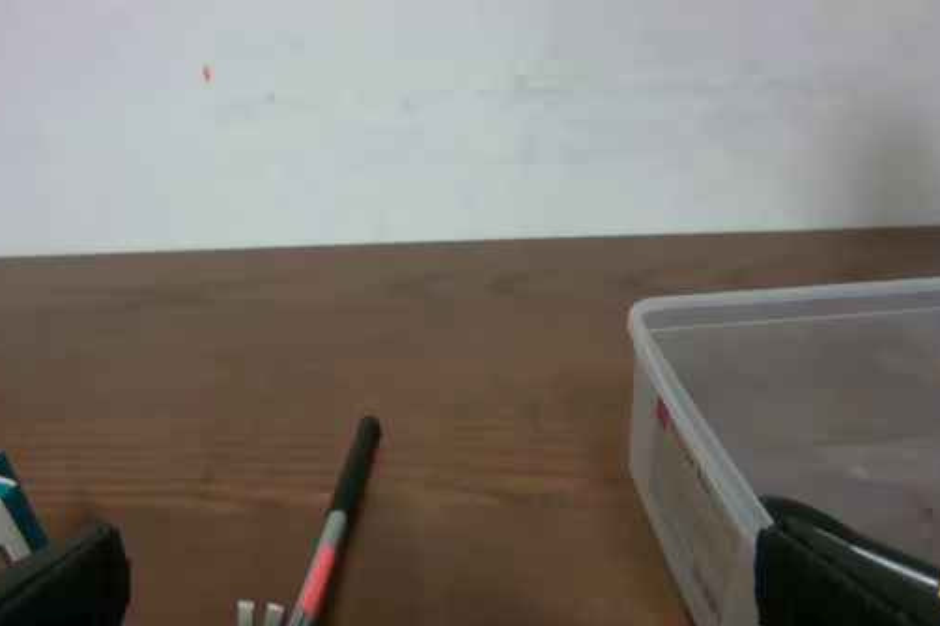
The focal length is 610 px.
sideways move needed to align with the container seen at (851,398)? Round it. Tell me briefly.
24cm to the right.
How far must the end effector move forward until its tips are level with the container seen at (851,398)? Round it. Tell me briefly.
24cm along the approach axis.
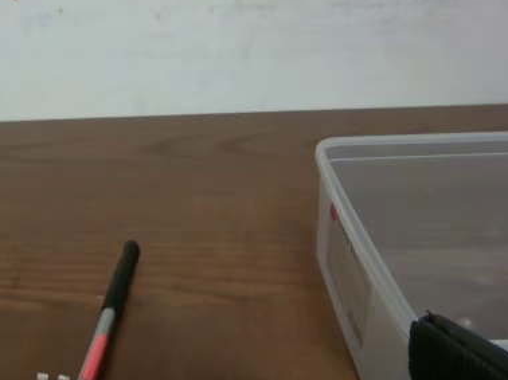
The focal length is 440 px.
sideways move needed to align with the container seen at (471,218)? Round it. Tell me briefly.
23cm to the right.
How far must the end effector move forward until its tips are level with the container seen at (471,218)? Round it. Tell me briefly.
24cm along the approach axis.
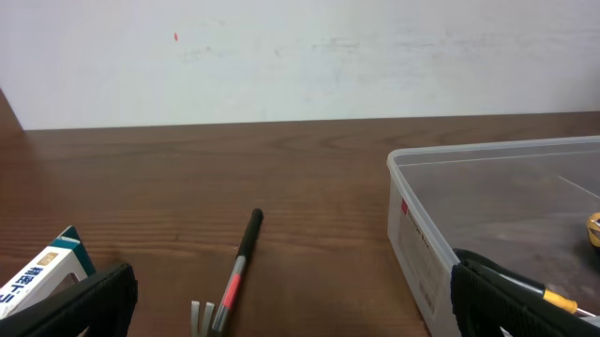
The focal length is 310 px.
sideways move needed to align with the container seen at (497,199)? Round it. Tell me briefly.
23cm to the right.
How far must the end effector move forward until its tips are level with the container seen at (497,199)? Round it. Tell me briefly.
24cm along the approach axis.
